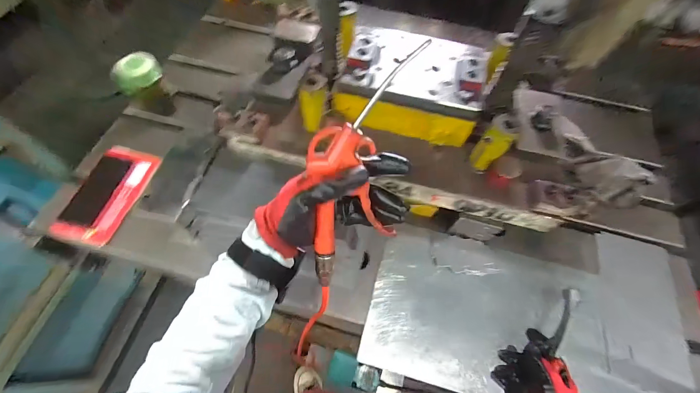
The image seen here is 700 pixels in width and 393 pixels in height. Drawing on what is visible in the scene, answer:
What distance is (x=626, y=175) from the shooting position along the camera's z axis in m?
0.595

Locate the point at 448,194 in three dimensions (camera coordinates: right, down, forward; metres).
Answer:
(0.165, -0.003, 0.505)

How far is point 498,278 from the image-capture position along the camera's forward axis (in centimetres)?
55.2

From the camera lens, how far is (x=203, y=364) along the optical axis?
0.264 metres

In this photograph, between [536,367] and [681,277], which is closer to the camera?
[536,367]

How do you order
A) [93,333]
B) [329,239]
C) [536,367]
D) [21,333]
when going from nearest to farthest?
[329,239] → [536,367] → [21,333] → [93,333]

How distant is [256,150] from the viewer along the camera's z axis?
534mm

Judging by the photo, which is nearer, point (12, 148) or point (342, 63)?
point (342, 63)

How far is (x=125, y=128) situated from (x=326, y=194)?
68.0 centimetres

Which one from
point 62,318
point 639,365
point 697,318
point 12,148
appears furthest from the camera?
point 62,318

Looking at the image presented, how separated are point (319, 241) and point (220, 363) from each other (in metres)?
0.143

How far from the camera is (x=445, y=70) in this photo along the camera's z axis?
0.494m

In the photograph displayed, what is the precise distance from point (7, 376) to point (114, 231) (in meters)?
0.731

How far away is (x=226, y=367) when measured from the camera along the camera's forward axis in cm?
27.8

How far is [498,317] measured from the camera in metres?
0.527

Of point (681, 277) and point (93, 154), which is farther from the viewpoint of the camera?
point (93, 154)

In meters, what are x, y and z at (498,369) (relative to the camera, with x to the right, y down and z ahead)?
(0.241, 0.282, 0.488)

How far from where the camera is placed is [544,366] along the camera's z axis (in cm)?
43.5

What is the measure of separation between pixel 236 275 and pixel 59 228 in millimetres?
509

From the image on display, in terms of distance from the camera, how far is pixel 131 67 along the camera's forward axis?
0.595m

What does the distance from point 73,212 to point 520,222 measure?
826 mm

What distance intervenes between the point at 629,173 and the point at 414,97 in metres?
0.476

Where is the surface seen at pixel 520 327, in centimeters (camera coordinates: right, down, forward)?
(29.6, 22.8, 52.0)
